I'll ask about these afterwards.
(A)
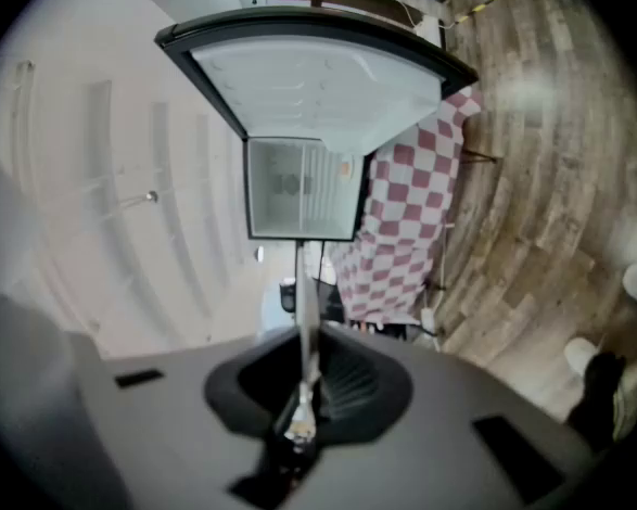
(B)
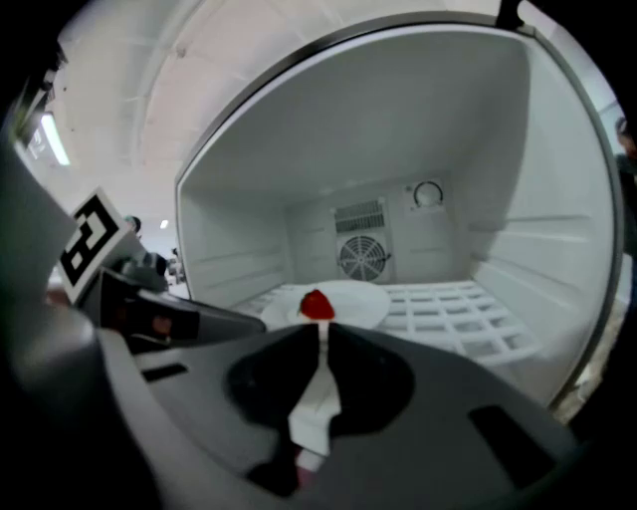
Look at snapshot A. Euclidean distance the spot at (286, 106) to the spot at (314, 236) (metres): 0.46
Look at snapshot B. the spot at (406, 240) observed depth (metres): 0.22
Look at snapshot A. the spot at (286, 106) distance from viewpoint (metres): 0.28
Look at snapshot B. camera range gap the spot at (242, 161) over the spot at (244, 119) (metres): 0.05
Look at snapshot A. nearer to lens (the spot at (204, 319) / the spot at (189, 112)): spot at (189, 112)
